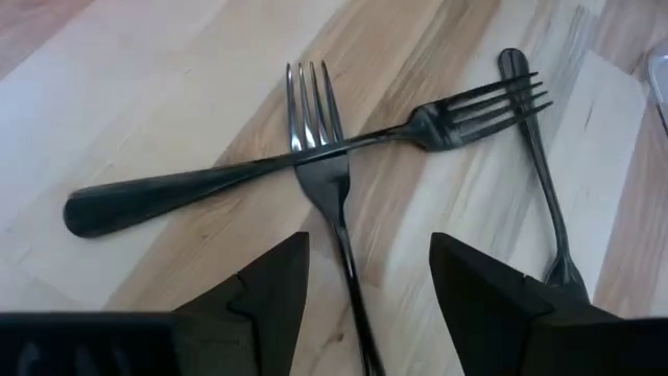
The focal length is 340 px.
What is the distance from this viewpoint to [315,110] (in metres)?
0.16

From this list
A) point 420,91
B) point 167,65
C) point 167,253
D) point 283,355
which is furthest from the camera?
point 420,91

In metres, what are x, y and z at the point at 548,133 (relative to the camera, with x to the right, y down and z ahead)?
(0.114, -0.030, 0.180)

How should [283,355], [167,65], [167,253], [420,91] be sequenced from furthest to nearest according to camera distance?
[420,91]
[167,65]
[167,253]
[283,355]

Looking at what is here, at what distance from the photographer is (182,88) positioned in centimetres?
14.8

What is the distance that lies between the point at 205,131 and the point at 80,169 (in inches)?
1.92

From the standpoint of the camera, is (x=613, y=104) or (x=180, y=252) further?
(x=613, y=104)

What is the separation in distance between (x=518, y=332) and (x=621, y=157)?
18.0 cm

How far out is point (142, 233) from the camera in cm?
12.8

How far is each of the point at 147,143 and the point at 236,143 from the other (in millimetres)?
35

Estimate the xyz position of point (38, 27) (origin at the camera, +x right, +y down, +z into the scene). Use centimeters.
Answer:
(-12.8, -6.9, 14.3)

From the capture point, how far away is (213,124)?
0.15 metres

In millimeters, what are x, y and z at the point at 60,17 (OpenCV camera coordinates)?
(-121, -75, 147)

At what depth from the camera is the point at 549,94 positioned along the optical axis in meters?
0.19

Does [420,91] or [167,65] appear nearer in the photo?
[167,65]

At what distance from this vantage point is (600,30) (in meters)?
0.21

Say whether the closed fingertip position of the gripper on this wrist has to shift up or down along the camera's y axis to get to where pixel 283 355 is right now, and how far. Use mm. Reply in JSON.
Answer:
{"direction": "down", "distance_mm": 21}

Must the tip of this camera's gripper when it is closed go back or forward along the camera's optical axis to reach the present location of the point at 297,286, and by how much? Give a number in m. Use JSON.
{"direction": "back", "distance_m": 0.020}

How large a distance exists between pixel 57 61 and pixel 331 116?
0.388 ft

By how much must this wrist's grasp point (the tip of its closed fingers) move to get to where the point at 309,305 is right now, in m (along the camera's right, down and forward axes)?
(-0.021, 0.027, 0.023)

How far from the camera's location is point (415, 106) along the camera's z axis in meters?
0.17

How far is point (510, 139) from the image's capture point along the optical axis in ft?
0.57

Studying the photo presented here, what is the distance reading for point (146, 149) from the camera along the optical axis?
13.7cm

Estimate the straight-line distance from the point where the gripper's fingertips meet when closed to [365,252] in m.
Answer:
0.04

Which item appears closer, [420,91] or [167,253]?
[167,253]

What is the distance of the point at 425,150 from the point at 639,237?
121 mm

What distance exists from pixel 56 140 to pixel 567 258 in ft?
0.74
